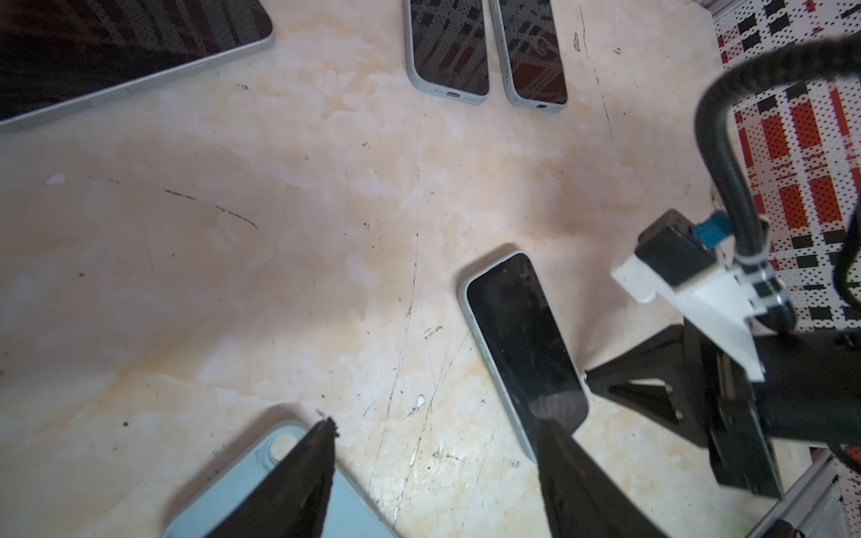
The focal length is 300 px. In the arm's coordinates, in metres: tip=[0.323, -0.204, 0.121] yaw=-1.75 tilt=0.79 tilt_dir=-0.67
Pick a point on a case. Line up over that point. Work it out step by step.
Case: at (233, 483)
Where the gripper would land: (358, 387)
Error right in the picture ≈ -0.063 m
Error up in the picture ≈ -0.041 m
Picture right, in the arm's axes = (cos(yaw), sin(yaw)) = (cos(-1.75), sin(-1.75)) = (-0.178, -0.984)
Picture up, in the arm's axes = (-sin(yaw), cos(yaw)) = (0.984, -0.178)
Move = error right * picture right + error up * picture up = -0.063 * (-0.178, -0.984) + (-0.041) * (0.984, -0.178) = (-0.029, 0.069) m
Goal = tip + move = (0.323, -0.204) + (-0.029, 0.069) = (0.294, -0.135) m
Distance to move = sqrt((-0.029)^2 + 0.069^2) = 0.075 m
Already lined up (within 0.02 m)? 0.075 >= 0.02, so no
